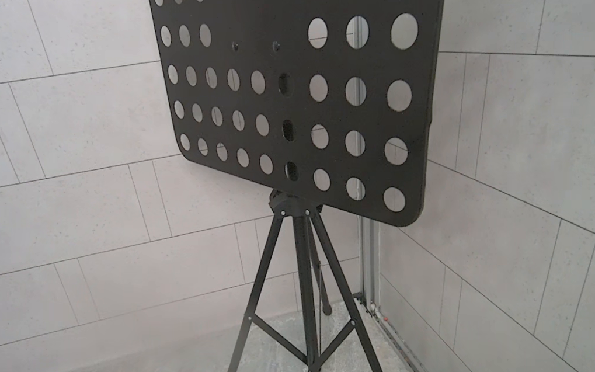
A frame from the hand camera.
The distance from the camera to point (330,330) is 71 cm.
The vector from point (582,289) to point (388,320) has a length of 47 cm.
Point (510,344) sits 46 cm from the camera.
